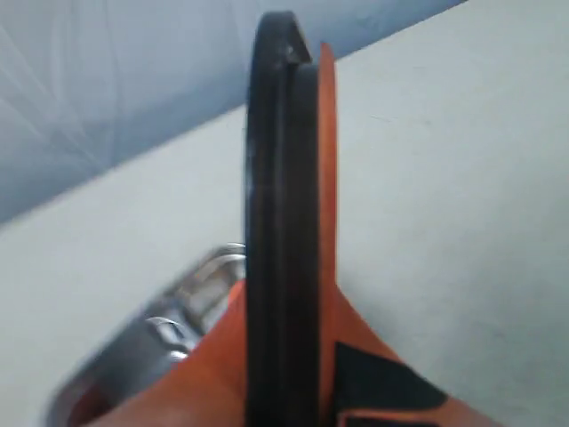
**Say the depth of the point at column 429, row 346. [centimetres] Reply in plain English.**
The point at column 429, row 346 is at a depth of 37.6 centimetres.

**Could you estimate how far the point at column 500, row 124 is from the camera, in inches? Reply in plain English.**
The point at column 500, row 124 sits 21.5 inches from the camera.

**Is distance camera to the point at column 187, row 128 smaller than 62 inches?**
yep

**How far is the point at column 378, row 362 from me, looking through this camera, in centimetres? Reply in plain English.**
The z-distance from the camera to the point at column 378, row 362 is 7.6 centimetres.

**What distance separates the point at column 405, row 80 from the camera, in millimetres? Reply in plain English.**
In camera coordinates, the point at column 405, row 80 has a depth of 618 millimetres.

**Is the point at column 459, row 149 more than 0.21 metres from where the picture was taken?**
yep

